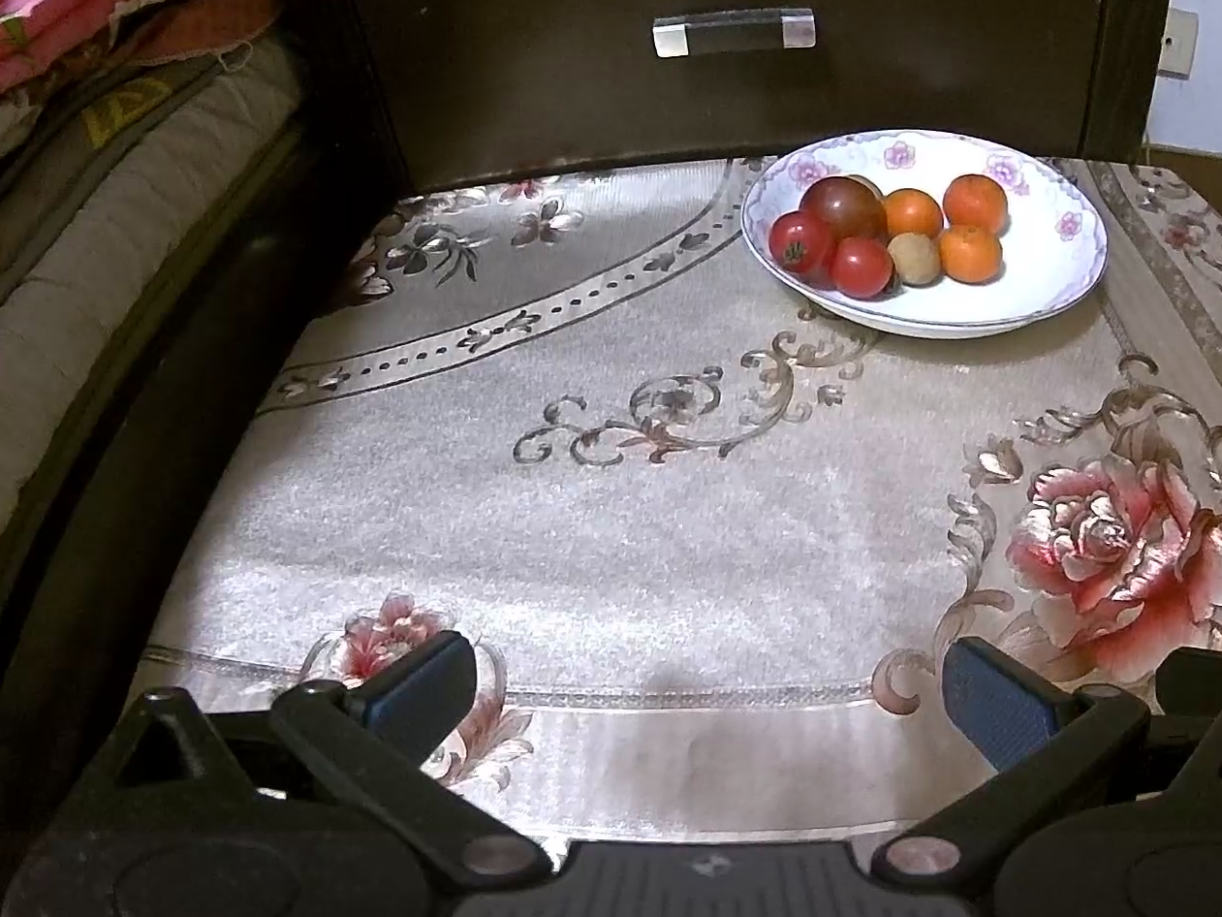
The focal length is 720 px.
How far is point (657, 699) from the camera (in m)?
0.218
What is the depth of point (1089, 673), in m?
0.205
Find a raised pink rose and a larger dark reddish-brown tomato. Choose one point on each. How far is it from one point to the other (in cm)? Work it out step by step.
Raised pink rose: at (1124, 531), depth: about 23.5 cm
Larger dark reddish-brown tomato: at (841, 208), depth: about 31.4 cm
Gap in the image plane: about 17.1 cm
Depth gap = 31.4 - 23.5 = 7.9 cm
Straight-line distance = sqrt(gap in the image plane^2 + depth gap^2) = sqrt(17.1^2 + 7.9^2) = 18.8 cm
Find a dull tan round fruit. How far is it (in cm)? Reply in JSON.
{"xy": [915, 258], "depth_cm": 31.2}
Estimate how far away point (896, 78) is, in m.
0.373
